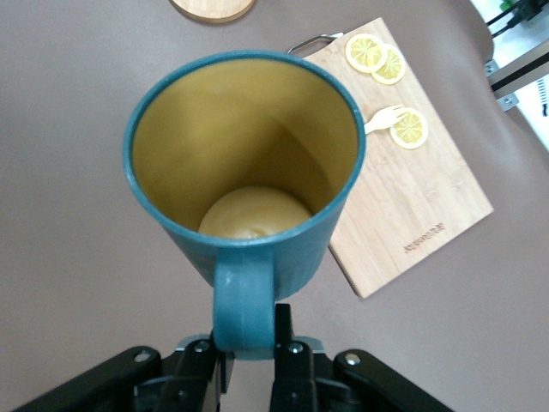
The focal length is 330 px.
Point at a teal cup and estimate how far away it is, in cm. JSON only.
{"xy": [244, 145], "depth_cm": 18.3}
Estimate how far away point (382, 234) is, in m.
0.455
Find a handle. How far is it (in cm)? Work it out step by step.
Position in the image: (244, 276)
Edges: (214, 305), (274, 305)
Apparent size = 274 − 214 = 60 px
Actual size ≈ 1.9 cm
Distance = focal length × actual size / apparent size = 330 × 1.9 / 60 = 10.4 cm
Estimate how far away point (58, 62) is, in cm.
42.6
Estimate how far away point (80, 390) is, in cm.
9.3
